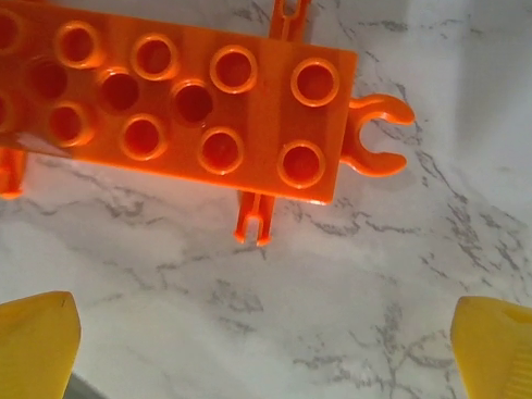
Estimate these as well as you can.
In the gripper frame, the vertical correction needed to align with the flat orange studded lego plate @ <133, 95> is 4.4 cm up.
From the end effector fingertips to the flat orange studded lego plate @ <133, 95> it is 5.6 cm.
